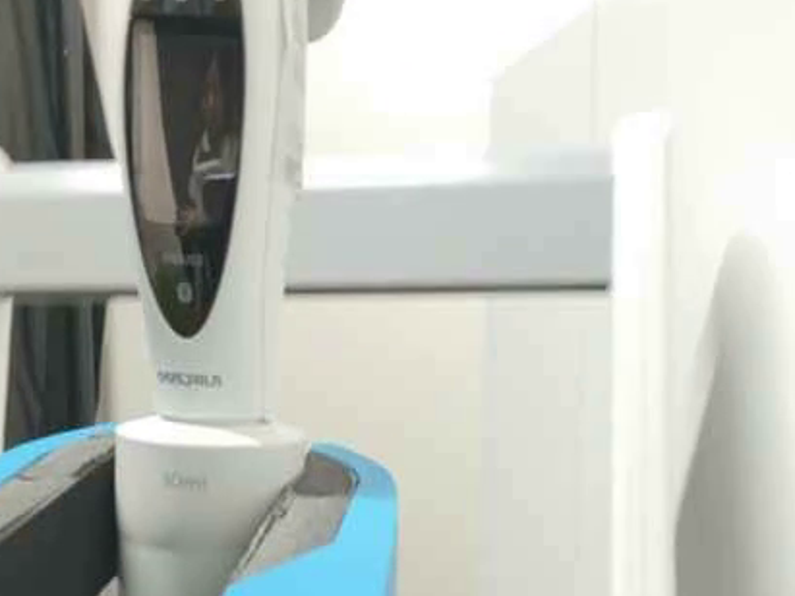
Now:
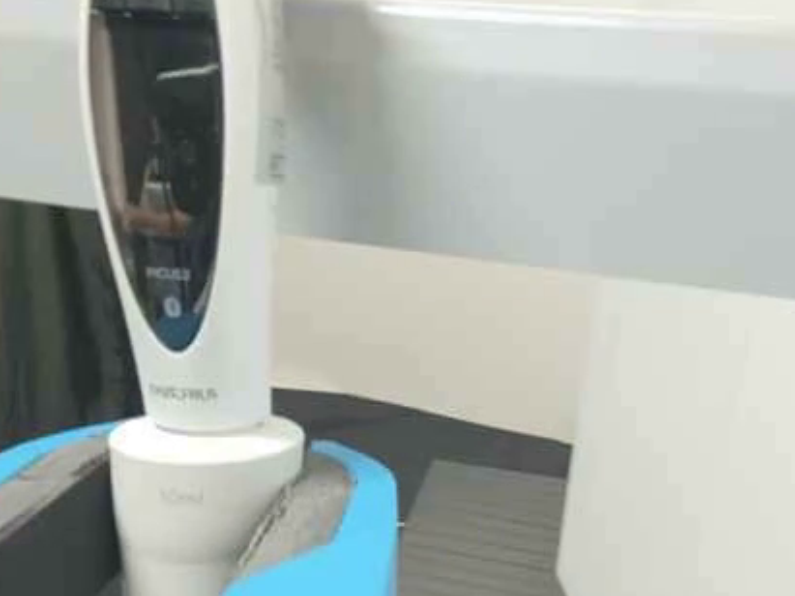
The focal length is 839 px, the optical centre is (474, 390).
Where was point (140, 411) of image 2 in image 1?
out of view
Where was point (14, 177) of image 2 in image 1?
[87, 275]
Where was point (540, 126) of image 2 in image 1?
[418, 208]
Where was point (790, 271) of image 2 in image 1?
[561, 269]
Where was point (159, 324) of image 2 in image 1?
moved
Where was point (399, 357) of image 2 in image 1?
out of view
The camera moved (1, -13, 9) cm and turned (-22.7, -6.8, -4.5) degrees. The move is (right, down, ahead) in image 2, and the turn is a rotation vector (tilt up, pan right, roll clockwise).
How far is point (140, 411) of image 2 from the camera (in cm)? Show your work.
Match in image 1: out of view, so can't triangulate
Estimated depth ≈ 125.9 cm
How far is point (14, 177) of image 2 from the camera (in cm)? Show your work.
Match in image 1: (87, 275)
Lens distortion: small
Without the rotation = (87, 275) rotated by (22.7, 6.8, 4.5) degrees = (180, -120)
Shift in y = -120 - 177 = -297 px
Pixels from centre = -120 - 390 = -510 px
Depth = (focal length · move down - pixels from centre · move ahead) / shift = (839 · (-13) - (-510) · 9) / (-297) = (-10907 - (-4590)) / (-297) = -6317 / (-297) = 21.3 cm
